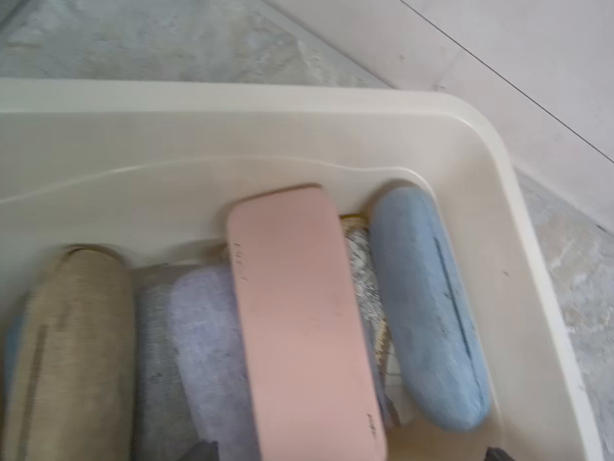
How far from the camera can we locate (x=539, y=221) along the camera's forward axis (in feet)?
1.348

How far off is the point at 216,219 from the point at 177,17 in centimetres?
23.3

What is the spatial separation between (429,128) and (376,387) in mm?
145

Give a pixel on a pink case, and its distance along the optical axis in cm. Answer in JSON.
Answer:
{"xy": [306, 337], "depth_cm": 19.0}

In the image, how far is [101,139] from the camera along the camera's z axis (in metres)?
0.153

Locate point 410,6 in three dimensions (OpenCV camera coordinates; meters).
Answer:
(0.109, -0.215, 0.350)

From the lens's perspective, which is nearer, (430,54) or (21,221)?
(21,221)

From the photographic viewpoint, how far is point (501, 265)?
18.5 cm

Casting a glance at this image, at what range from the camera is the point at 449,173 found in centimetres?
21.2

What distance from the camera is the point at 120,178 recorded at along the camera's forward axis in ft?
0.569

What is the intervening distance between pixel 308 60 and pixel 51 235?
293 millimetres

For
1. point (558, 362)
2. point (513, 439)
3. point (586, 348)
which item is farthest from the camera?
point (586, 348)

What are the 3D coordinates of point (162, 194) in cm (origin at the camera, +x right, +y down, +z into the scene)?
(-7.5, -1.7, 19.1)

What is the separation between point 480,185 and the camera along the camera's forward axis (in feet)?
0.643

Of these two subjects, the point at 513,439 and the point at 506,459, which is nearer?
the point at 506,459

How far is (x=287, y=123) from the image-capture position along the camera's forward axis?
0.166 m

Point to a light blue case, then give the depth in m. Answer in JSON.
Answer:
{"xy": [427, 311], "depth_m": 0.200}

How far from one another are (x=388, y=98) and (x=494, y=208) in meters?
0.088

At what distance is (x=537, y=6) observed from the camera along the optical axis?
308 mm

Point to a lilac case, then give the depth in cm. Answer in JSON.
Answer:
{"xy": [213, 364], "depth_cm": 21.1}
